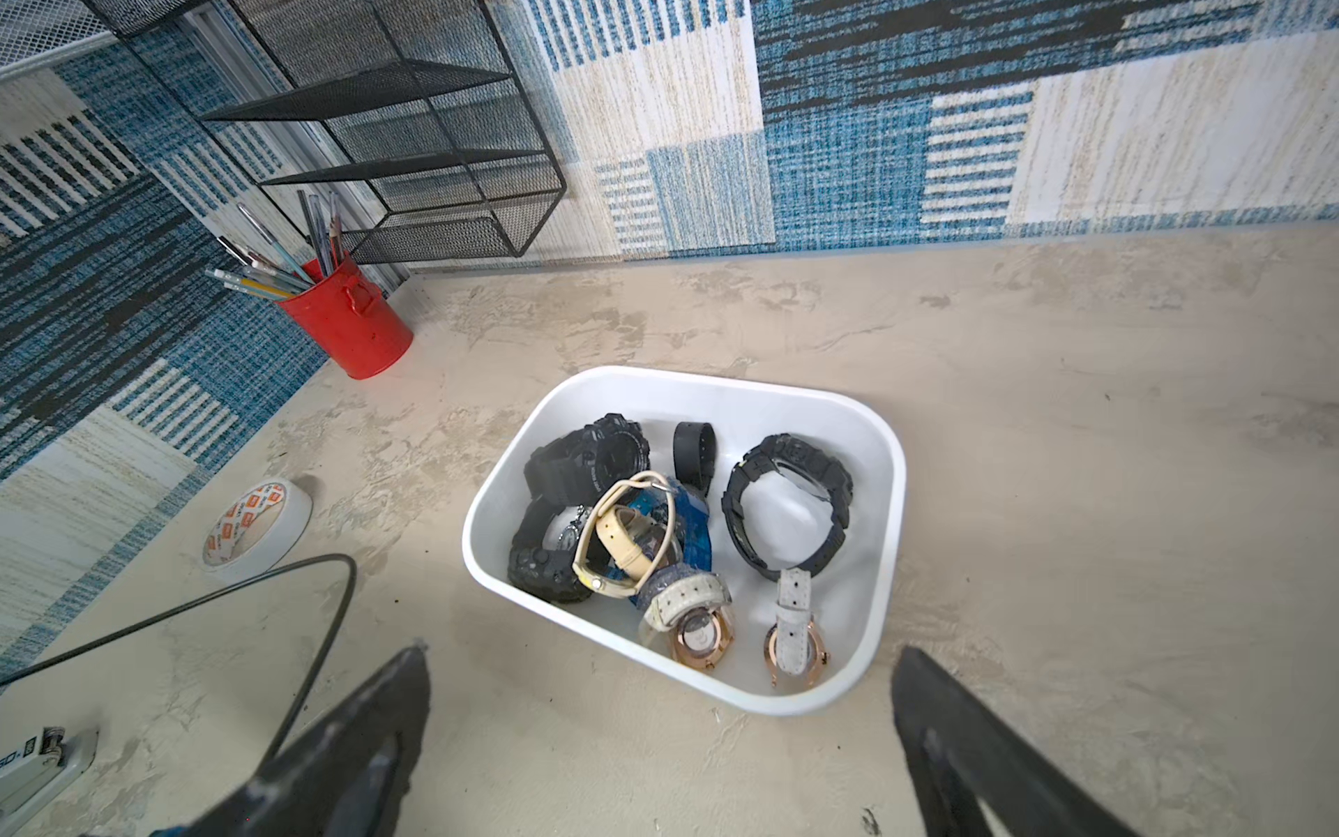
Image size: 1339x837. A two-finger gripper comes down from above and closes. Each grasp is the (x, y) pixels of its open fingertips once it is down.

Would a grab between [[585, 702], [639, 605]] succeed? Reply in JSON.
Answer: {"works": true}

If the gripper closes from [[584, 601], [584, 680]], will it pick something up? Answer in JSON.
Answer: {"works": false, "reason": "off_balance"}

